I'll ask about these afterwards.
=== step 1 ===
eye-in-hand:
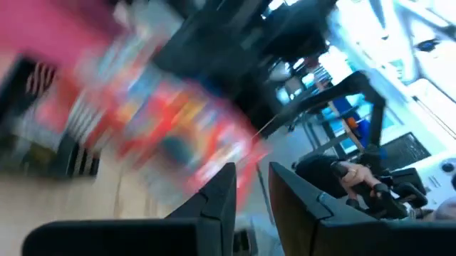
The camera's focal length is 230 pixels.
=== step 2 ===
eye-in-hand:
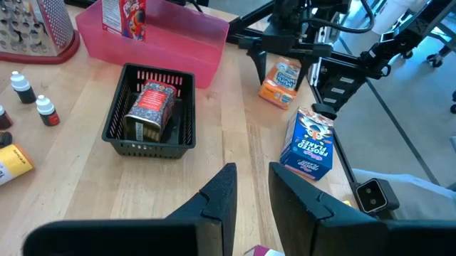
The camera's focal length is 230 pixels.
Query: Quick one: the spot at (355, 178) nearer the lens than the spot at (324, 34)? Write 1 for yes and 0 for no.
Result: 1
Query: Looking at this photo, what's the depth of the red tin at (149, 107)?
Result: 30cm
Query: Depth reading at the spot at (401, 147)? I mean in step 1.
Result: 370cm
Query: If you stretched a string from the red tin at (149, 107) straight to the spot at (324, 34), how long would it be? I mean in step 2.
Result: 49cm
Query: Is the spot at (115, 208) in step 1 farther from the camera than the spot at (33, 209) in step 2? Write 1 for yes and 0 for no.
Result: 1
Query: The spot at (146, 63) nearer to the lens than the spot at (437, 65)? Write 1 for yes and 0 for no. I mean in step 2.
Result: 1
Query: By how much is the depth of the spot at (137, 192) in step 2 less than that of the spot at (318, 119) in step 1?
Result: 357cm
